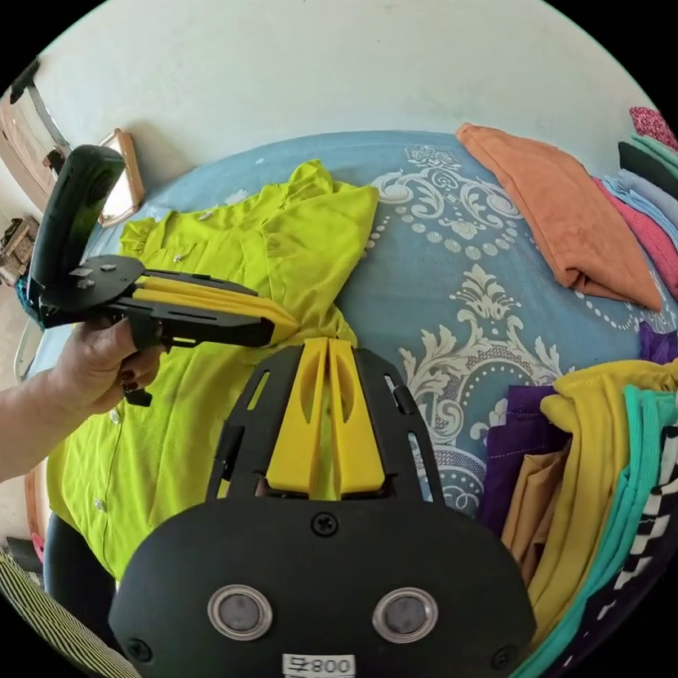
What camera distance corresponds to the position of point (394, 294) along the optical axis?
23.8cm

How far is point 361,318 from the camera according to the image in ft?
0.758

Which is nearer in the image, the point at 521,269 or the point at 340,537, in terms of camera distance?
the point at 340,537

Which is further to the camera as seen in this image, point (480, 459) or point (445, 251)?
point (445, 251)

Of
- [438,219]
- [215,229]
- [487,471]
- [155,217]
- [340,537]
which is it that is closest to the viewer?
[340,537]

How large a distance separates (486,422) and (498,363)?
56 mm

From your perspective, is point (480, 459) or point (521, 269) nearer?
point (480, 459)

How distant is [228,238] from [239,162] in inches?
16.00

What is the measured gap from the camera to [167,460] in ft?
0.604

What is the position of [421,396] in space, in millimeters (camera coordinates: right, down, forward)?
(72, 49, 186)

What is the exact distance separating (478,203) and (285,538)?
437 mm

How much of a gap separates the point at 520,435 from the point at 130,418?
0.434 m

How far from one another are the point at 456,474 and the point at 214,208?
59.4 cm

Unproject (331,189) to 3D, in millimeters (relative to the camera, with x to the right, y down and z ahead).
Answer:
(-9, -247, 332)

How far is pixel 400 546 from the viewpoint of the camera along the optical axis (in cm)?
3.8

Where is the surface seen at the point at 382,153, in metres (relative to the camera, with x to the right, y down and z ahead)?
(0.100, -0.401, 0.398)

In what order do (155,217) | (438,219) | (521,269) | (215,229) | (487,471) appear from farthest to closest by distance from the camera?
(155,217) → (215,229) → (438,219) → (521,269) → (487,471)

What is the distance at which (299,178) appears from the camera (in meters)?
0.338

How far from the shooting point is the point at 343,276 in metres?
0.241

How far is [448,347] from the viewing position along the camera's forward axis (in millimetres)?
200

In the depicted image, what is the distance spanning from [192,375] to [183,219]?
419 mm

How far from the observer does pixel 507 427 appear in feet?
0.467

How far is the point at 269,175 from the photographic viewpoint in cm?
42.6
